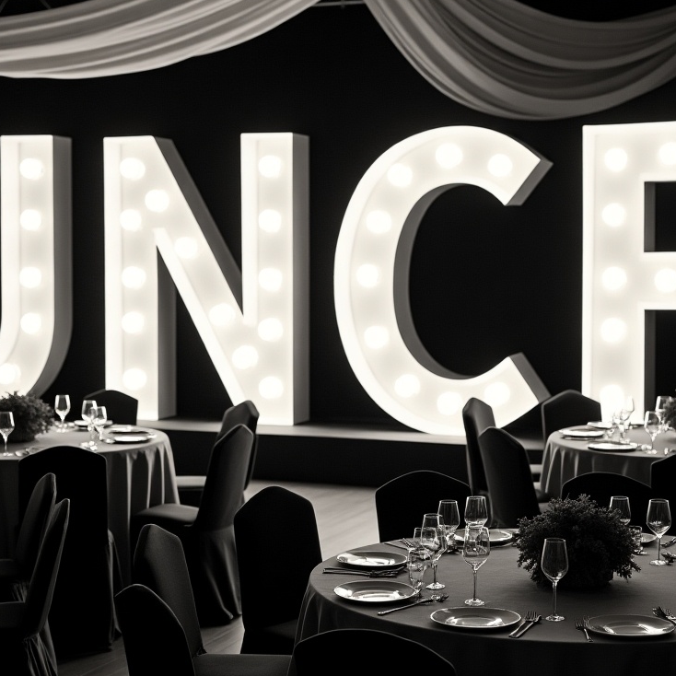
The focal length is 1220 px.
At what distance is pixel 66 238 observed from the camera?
35.2ft

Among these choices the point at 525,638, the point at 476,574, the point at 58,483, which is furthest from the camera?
the point at 58,483

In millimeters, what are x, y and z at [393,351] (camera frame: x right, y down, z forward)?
(433, 104, 9486)

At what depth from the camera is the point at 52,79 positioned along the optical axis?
11.0 m

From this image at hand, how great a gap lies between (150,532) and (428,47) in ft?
16.1

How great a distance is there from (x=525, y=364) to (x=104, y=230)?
3.88 meters

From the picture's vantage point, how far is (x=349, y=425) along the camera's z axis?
10.1 meters

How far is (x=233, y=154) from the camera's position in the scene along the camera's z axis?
1052 cm

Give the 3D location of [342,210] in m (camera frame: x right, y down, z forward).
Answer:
(0.03, -1.06, 10.21)

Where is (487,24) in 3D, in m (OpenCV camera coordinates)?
(0.98, -2.05, 8.05)

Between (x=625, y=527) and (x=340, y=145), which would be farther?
(x=340, y=145)

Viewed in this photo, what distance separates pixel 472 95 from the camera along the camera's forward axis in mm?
8478

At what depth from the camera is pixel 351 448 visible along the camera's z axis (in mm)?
9523

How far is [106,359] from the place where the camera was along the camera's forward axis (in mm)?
10413

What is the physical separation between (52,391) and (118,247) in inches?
64.6

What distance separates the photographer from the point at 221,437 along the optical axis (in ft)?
21.7

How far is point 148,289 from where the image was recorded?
33.5 ft

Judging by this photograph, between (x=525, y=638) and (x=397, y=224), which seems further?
(x=397, y=224)

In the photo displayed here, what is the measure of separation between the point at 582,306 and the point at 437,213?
1.48 metres

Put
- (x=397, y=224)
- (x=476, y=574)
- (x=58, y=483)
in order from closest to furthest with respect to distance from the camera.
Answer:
(x=476, y=574)
(x=58, y=483)
(x=397, y=224)

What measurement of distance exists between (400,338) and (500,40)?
2433mm

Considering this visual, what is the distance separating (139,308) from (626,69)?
14.3 feet
